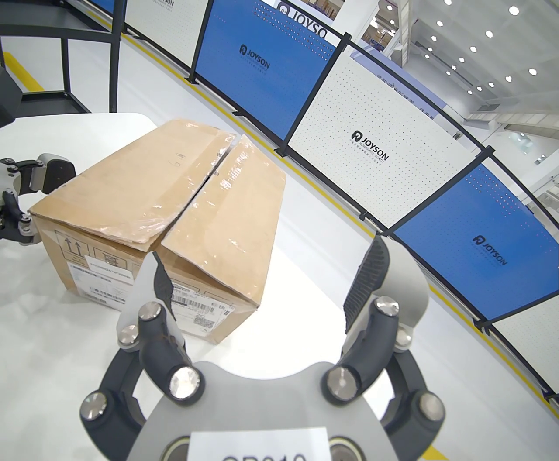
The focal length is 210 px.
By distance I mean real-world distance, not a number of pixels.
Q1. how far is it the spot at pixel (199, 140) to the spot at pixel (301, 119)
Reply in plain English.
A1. The vector from the spot at pixel (199, 140) to the spot at pixel (301, 119) has a length of 212.6 centimeters.

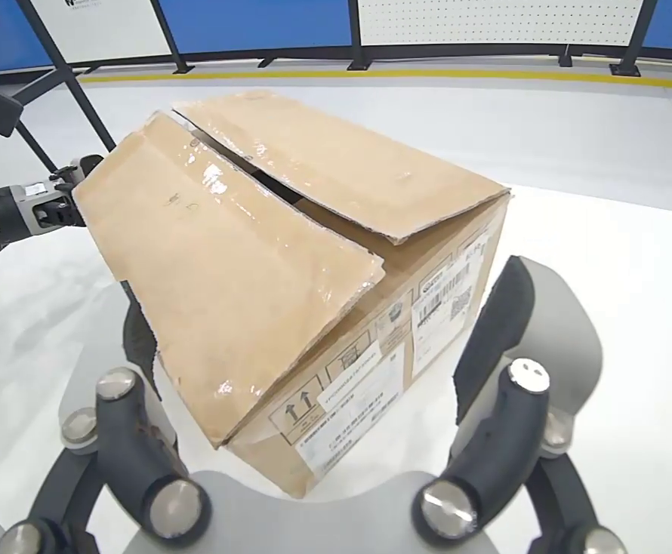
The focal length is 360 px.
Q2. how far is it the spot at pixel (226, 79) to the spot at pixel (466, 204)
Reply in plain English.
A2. The vector from the spot at pixel (226, 79) to the spot at pixel (466, 204) has a length of 279.0 centimeters.

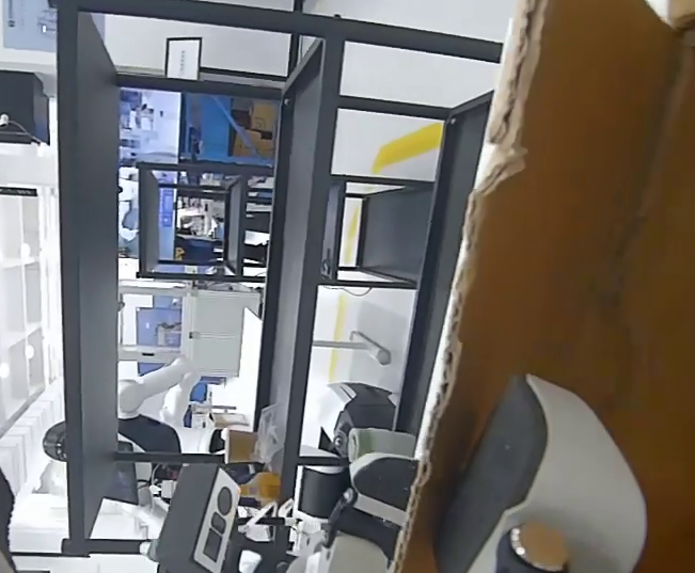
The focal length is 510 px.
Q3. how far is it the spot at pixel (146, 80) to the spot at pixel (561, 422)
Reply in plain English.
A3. The vector from the spot at pixel (146, 80) to the spot at pixel (561, 422) has a length of 109.7 centimeters.

